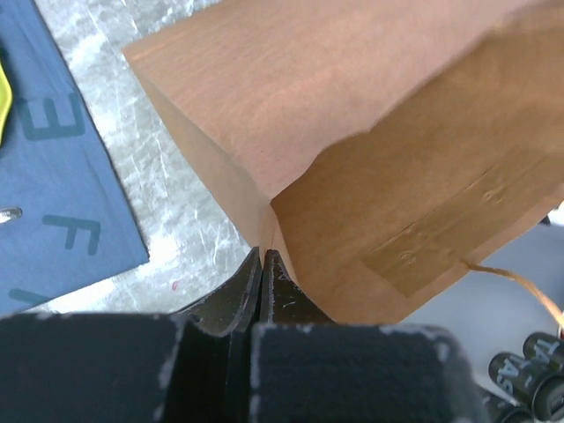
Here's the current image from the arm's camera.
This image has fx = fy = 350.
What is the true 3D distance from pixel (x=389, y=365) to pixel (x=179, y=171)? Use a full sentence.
The distance separating pixel (x=389, y=365) and pixel (x=179, y=171) is roughly 39.7 cm.
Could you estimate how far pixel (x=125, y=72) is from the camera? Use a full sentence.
The distance between the lens and pixel (x=125, y=72) is 36.7 cm.
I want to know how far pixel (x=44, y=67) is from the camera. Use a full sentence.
Relative to the camera, pixel (x=44, y=67) sits at a depth of 33.9 cm.
